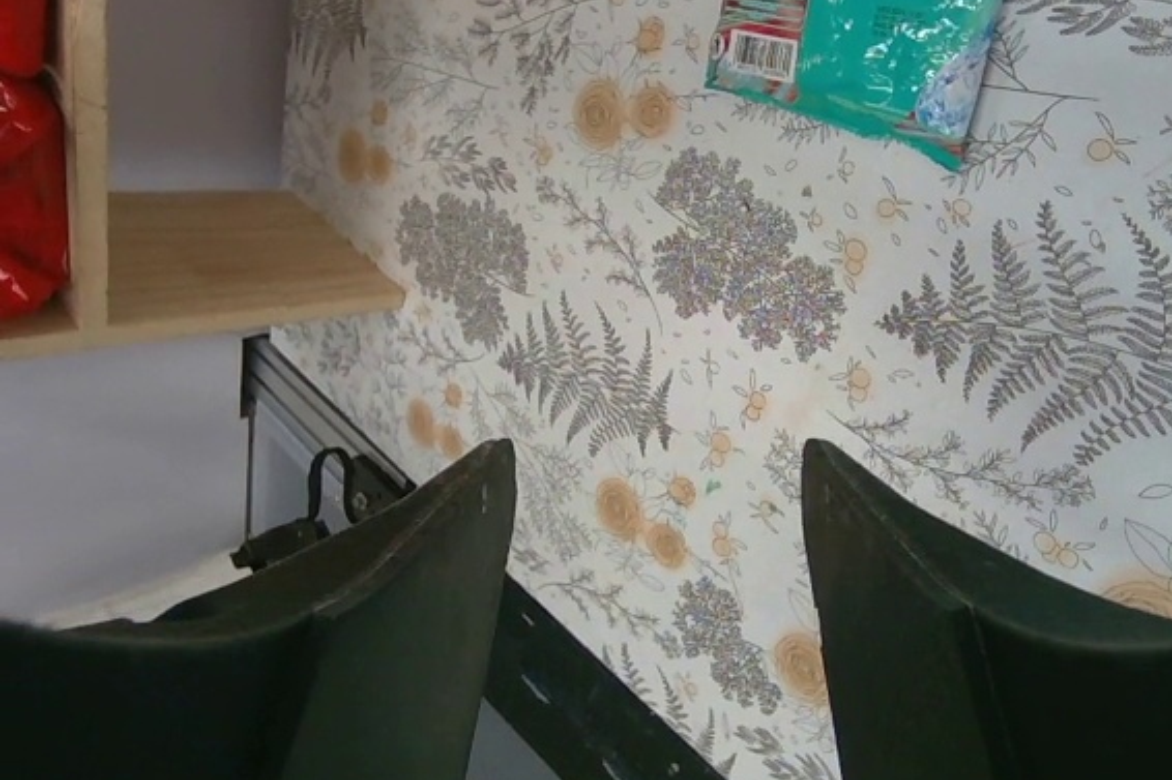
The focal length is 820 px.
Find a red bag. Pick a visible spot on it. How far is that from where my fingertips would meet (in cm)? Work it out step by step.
Where the fingertips would meet: at (655, 457), depth ≈ 14.9 cm
Red bag: at (34, 214), depth ≈ 43.2 cm
Forward = object depth - fingertip depth = 43.2 - 14.9 = 28.3 cm
Right of the fingertips ≈ -33.7 cm
Down from the fingertips ≈ -9.4 cm
Distance = √(forward² + right² + down²) = √(28.3² + (-33.7)² + (-9.4)²) = 45.0 cm
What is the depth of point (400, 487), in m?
0.683
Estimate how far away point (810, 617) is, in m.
0.426
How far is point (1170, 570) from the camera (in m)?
0.310
